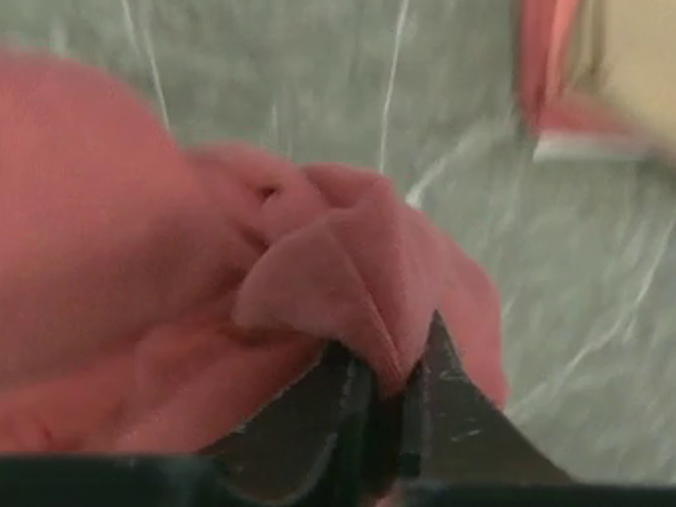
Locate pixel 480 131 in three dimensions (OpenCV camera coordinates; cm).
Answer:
(10.1, -8.6, 54.5)

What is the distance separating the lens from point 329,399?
98mm

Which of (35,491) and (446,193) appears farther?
(446,193)

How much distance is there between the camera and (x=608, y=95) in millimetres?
468

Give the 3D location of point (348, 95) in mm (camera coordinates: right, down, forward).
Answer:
(7, -101, 501)

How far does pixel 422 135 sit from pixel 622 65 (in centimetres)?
13.8

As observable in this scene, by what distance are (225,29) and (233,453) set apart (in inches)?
16.53

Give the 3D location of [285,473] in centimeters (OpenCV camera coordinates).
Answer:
(-0.5, 2.1, 7.5)

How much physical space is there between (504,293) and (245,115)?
0.714 ft

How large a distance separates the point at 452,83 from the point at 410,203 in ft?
0.304

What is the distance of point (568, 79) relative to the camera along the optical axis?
0.493 metres

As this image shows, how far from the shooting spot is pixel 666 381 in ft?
2.015

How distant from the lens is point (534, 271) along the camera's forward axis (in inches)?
22.03

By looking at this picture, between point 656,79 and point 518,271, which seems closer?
point 656,79

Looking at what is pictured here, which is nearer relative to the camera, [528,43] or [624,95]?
[624,95]

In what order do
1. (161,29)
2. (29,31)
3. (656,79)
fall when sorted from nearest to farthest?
1. (29,31)
2. (161,29)
3. (656,79)

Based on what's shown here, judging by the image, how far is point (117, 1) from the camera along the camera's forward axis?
443mm

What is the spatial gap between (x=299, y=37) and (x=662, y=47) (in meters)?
0.239

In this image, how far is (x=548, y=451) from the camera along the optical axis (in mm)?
558

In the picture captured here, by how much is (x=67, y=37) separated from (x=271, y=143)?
0.407ft

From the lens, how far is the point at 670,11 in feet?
1.657

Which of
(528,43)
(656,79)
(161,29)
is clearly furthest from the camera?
(528,43)

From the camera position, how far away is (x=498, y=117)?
553 mm
